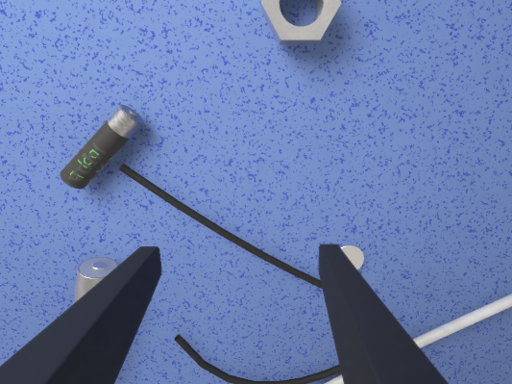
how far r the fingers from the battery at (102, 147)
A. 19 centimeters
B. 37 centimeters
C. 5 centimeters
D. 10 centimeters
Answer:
D
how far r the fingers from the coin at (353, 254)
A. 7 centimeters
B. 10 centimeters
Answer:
B
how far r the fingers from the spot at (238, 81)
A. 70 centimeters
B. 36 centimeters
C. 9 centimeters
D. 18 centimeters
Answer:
C
